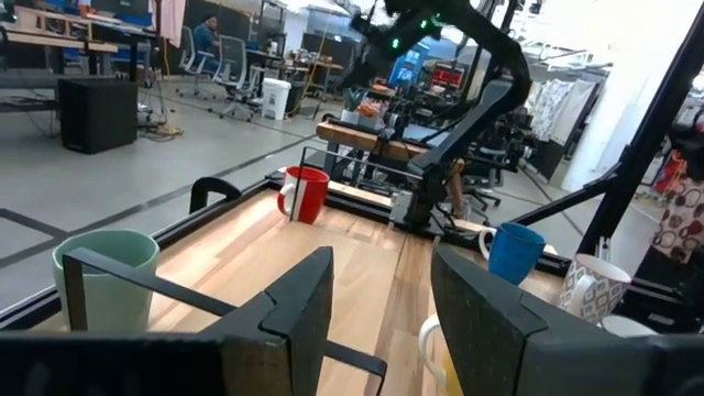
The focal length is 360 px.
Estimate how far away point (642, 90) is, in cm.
363.9
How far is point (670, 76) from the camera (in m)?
0.622
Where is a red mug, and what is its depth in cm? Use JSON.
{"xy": [306, 176], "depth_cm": 71.7}
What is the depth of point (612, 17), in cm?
384.6
